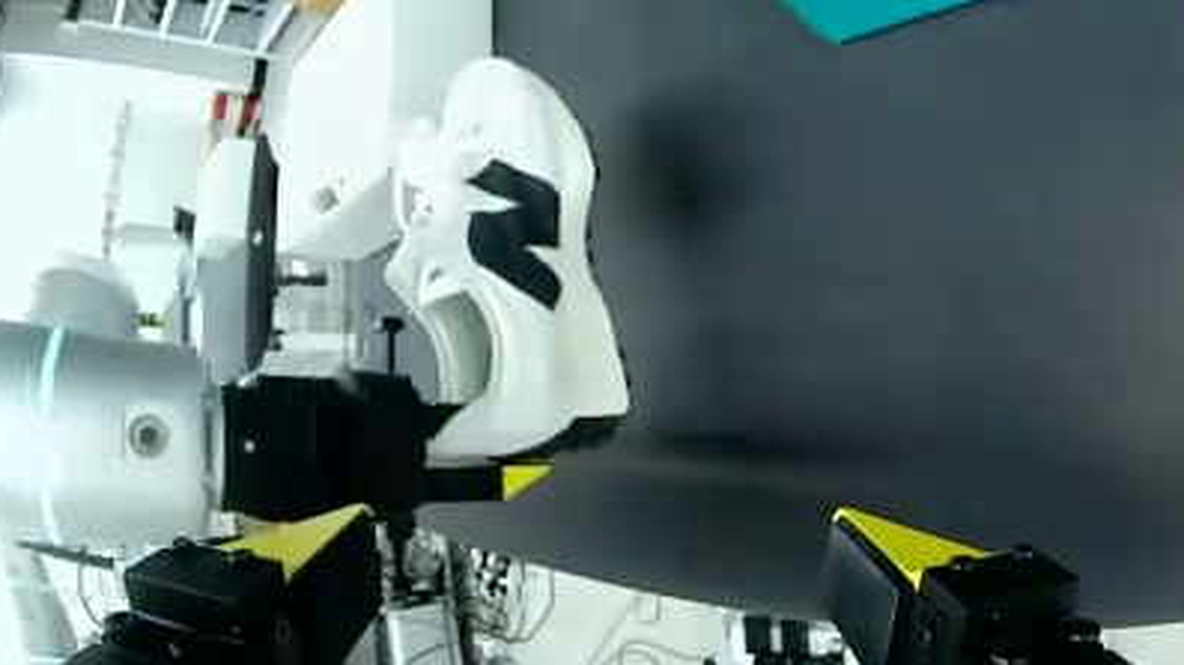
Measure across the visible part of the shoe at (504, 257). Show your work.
Real size ~ 13.5 cm
Opposite edges: (385, 275), (588, 245)
Size in pixels = sqrt((588 - 385)**2 + (275 - 245)**2) = 205 px
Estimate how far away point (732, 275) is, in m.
0.47
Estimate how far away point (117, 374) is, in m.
0.20
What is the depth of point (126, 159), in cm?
383.8
